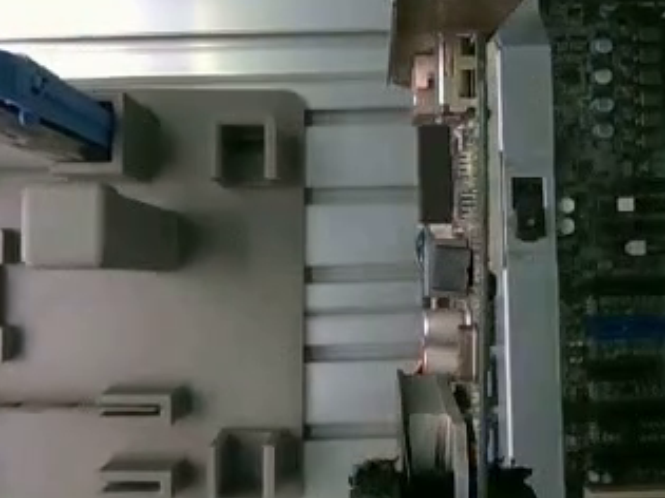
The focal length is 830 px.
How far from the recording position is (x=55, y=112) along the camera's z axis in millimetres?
323

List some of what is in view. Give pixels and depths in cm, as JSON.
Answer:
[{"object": "gpu", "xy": [440, 437], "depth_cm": 14.8}]

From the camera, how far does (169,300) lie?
422 millimetres

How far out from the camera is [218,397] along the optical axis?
420 mm

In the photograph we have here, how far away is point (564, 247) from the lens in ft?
1.30

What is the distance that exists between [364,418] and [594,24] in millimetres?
227

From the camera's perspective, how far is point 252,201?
42.2 cm

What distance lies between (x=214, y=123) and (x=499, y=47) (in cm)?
16.7

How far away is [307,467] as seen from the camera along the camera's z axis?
0.42m

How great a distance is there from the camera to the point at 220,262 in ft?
1.38

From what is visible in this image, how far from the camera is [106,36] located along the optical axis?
1.424ft

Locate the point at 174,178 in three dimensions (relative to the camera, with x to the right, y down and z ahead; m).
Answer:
(-0.079, -0.035, 0.424)

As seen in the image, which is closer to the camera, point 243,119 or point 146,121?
point 243,119

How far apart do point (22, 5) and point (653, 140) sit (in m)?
0.33

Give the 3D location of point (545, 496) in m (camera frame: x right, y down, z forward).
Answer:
(0.065, 0.076, 0.248)

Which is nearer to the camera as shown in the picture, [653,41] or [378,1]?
[653,41]
